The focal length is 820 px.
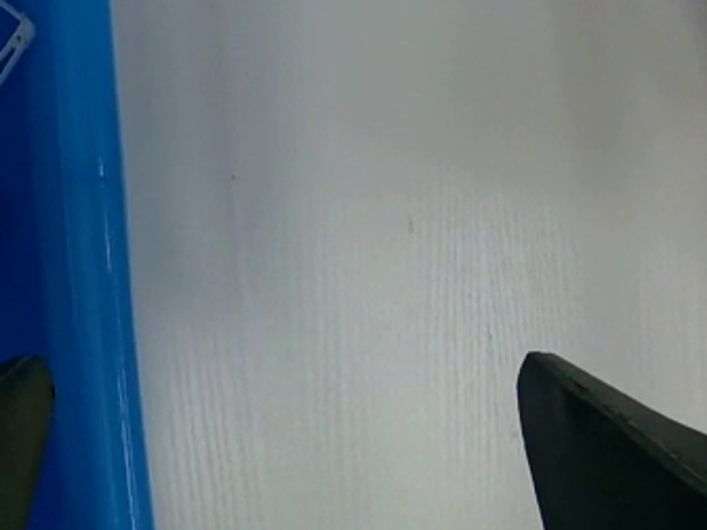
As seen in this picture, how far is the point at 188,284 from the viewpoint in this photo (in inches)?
14.32

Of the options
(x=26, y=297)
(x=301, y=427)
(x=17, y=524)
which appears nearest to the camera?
(x=17, y=524)

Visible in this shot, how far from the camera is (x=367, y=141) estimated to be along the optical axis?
0.38 metres

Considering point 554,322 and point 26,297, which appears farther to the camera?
point 554,322

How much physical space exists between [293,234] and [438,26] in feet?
0.38

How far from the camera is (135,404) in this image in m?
0.24

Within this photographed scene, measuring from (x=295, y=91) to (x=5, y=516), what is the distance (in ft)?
0.90

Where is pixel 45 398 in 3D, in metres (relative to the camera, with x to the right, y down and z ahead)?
(-0.056, 0.024, 0.144)

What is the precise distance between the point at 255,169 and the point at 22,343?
0.420 feet

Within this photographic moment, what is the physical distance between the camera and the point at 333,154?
376mm

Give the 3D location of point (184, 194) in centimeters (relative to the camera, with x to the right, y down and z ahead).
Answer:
(-7.5, -3.1, 36.0)

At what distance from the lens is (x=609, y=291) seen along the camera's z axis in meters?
0.42

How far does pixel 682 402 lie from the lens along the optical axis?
0.43m

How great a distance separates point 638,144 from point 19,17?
29.3 centimetres

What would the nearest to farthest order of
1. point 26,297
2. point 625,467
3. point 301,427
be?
point 625,467 < point 26,297 < point 301,427

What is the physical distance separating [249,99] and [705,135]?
22.9 cm

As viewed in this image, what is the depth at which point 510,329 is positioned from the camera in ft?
1.33

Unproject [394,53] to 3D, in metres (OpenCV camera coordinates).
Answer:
(0.018, -0.097, 0.380)

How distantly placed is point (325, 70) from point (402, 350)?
0.14m

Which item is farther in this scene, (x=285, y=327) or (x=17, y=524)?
(x=285, y=327)

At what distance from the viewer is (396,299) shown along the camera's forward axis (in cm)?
39.0

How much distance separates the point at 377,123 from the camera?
380mm

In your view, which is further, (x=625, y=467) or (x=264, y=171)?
(x=264, y=171)
